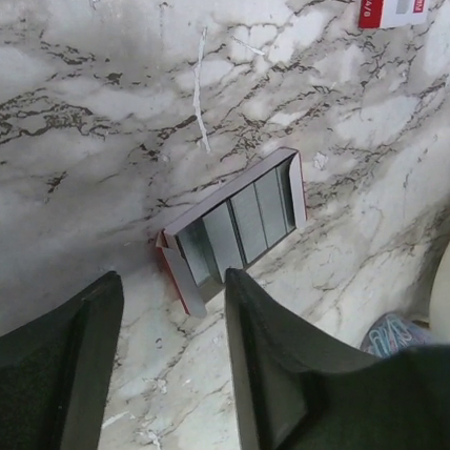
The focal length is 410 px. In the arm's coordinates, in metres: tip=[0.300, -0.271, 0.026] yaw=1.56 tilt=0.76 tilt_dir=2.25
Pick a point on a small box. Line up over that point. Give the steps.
Small box: at (394, 0)
Going straight down, the gripper lands at: (152, 262)
Offset right in the picture ≈ 0.117 m
Offset up in the picture ≈ 0.094 m
Picture right, in the arm's axes = (cos(yaw), sin(yaw)) = (cos(1.56), sin(1.56)) = (0.011, 1.000)
Picture up, in the arm's axes = (-sin(yaw), cos(yaw)) = (-1.000, 0.011)
Move = offset right × picture right + offset up × picture up = 0.117 × (0.011, 1.000) + 0.094 × (-1.000, 0.011) = (-0.093, 0.118) m
Goal = tip + move = (0.300, -0.271) + (-0.093, 0.118) = (0.207, -0.153) m
Length of the move = √((-0.093)² + 0.118²) = 0.150 m
Lined up before moving (within 0.02 m)? 0.150 ≥ 0.02, so no
